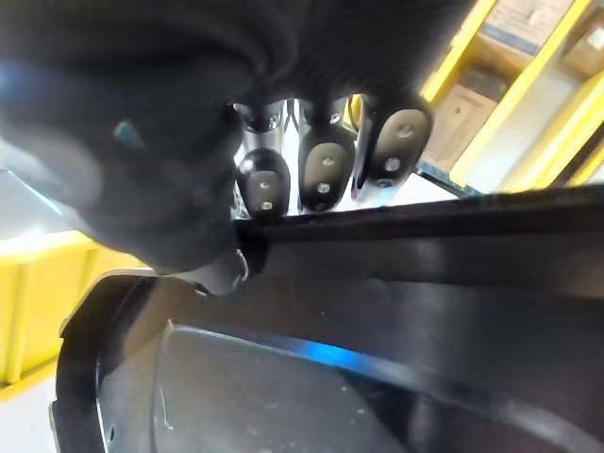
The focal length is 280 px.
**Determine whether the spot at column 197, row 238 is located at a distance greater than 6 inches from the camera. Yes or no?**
no

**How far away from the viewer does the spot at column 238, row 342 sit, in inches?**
5.3

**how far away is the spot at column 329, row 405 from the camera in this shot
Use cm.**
11.6

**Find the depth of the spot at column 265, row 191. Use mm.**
90

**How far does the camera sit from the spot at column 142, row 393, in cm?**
16.5

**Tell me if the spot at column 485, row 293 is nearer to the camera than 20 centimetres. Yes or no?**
yes

